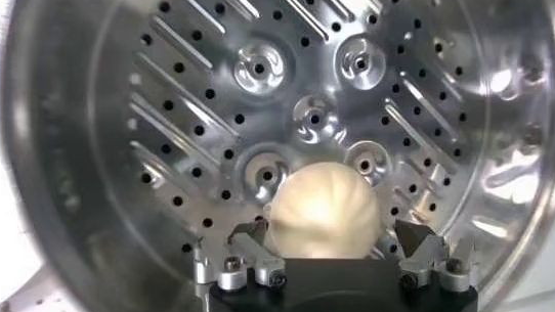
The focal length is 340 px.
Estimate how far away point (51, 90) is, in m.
0.155
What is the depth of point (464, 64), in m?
0.257
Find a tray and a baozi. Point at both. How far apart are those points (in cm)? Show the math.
Tray: pixel (293, 91), depth ≈ 23.0 cm
Baozi: pixel (323, 212), depth ≈ 22.9 cm
Difference in the image plane ≈ 8.5 cm
Depth difference = 23.0 − 22.9 = 0.1 cm
Straight-line distance = √(difference in the image plane² + depth difference²) = √(8.5² + 0.1²) = 8.5 cm
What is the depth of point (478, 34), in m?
0.250
